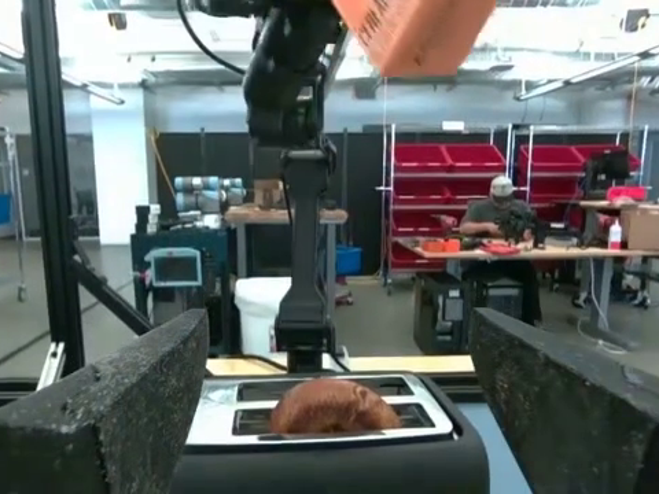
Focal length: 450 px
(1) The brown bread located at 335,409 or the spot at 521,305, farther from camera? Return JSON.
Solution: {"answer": "spot at 521,305"}
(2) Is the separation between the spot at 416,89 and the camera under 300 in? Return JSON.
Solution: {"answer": true}
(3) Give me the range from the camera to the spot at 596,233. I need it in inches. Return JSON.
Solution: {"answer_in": 124.3}
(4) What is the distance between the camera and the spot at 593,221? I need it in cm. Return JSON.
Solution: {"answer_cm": 327.1}
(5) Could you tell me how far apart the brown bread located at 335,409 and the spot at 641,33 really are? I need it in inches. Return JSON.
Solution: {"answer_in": 202.7}
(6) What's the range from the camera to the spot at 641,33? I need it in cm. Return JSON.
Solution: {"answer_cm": 414.9}
